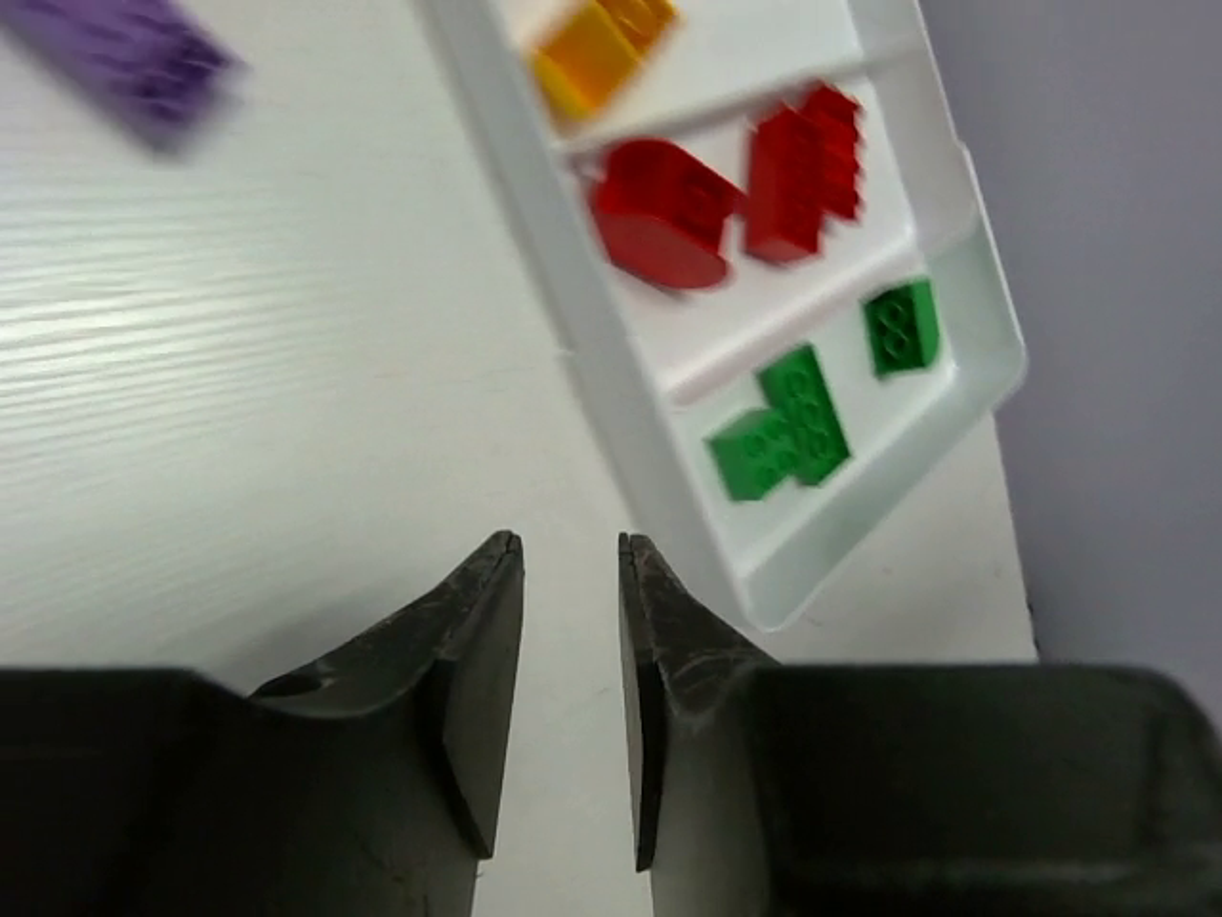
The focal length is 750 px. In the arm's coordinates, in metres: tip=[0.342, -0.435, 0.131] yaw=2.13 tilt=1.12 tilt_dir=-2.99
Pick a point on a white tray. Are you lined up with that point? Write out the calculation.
White tray: pixel (659, 405)
Going straight down, the gripper lands at: (350, 542)
Gap right in the image ≈ 0.094 m
Gap up in the image ≈ 0.048 m
Image right, in the arm's axes = (cos(yaw), sin(yaw)) = (cos(2.13), sin(2.13)) = (-0.531, 0.848)
Image up, in the arm's axes = (-sin(yaw), cos(yaw)) = (-0.848, -0.531)
Move = gap right · image right + gap up · image up = 0.094 · (-0.531, 0.848) + 0.048 · (-0.848, -0.531) = (-0.091, 0.054) m
New position = tip + move = (0.342, -0.435) + (-0.091, 0.054) = (0.251, -0.381) m
Distance to move = √((-0.091)² + 0.054²) = 0.106 m
Lined up (within 0.02 m)? 0.106 ≥ 0.02, so no
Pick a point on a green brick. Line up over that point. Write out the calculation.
Green brick: pixel (902, 316)
Going straight down, the gripper lands at: (350, 542)
Gap right in the image ≈ 0.277 m
Gap up in the image ≈ 0.116 m
Image right, in the arm's axes = (cos(yaw), sin(yaw)) = (cos(2.13), sin(2.13)) = (-0.531, 0.848)
Image up, in the arm's axes = (-sin(yaw), cos(yaw)) = (-0.848, -0.531)
Move = gap right · image right + gap up · image up = 0.277 · (-0.531, 0.848) + 0.116 · (-0.848, -0.531) = (-0.245, 0.173) m
New position = tip + move = (0.342, -0.435) + (-0.245, 0.173) = (0.097, -0.262) m
Distance to move = √((-0.245)² + 0.173²) = 0.300 m
Lined up already (within 0.02 m)? 0.300 ≥ 0.02, so no
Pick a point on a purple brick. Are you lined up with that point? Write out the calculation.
Purple brick: pixel (138, 56)
Going straight down, the gripper lands at: (350, 542)
Gap right in the image ≈ -0.069 m
Gap up in the image ≈ 0.128 m
Image right, in the arm's axes = (cos(yaw), sin(yaw)) = (cos(2.13), sin(2.13)) = (-0.531, 0.848)
Image up, in the arm's axes = (-sin(yaw), cos(yaw)) = (-0.848, -0.531)
Move = gap right · image right + gap up · image up = -0.069 · (-0.531, 0.848) + 0.128 · (-0.848, -0.531) = (-0.072, -0.126) m
New position = tip + move = (0.342, -0.435) + (-0.072, -0.126) = (0.270, -0.561) m
Distance to move = √((-0.072)² + (-0.126)²) = 0.145 m
Lined up (within 0.02 m)? 0.145 ≥ 0.02, so no
